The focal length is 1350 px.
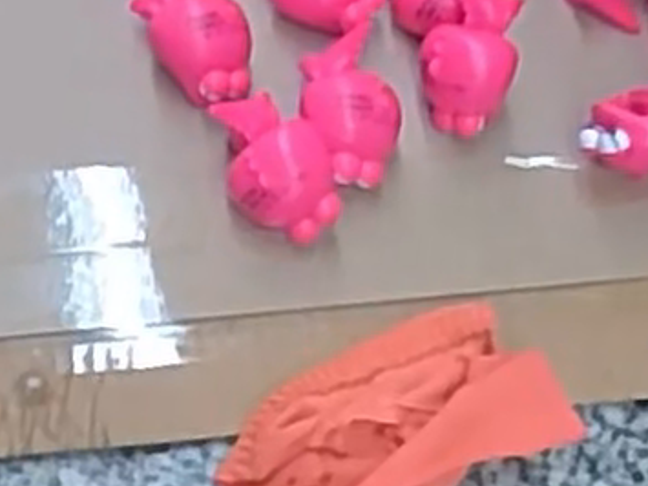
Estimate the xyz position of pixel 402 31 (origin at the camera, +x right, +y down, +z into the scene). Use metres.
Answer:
(0.021, -0.055, 0.357)

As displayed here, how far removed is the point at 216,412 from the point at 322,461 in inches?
1.07

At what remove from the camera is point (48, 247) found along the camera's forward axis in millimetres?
320

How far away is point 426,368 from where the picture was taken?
1.032ft

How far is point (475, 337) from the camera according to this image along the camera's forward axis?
0.32 m

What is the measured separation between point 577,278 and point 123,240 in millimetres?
112

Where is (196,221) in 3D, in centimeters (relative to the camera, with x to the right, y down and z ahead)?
(-3.1, -0.5, 32.7)

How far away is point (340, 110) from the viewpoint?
12.69 inches

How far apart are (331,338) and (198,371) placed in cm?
3.3

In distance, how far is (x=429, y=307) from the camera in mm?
324

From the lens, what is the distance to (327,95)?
1.064ft

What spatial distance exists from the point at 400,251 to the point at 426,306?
17 millimetres

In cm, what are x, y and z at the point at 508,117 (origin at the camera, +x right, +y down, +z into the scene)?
(4.7, -3.2, 34.9)

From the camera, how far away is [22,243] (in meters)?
0.32

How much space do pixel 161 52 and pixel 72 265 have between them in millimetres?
59

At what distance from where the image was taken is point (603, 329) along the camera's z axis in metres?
0.33

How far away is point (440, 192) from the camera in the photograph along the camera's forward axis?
1.127 feet

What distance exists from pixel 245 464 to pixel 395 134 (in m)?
0.09
